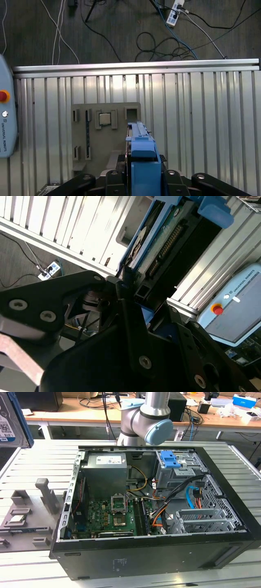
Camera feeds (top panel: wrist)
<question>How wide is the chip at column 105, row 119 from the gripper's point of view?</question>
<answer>1.3 inches</answer>
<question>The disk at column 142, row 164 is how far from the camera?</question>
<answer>4.7 inches</answer>
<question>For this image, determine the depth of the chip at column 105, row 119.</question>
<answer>18.7 inches</answer>
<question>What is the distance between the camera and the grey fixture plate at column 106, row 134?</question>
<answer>18.9 inches</answer>
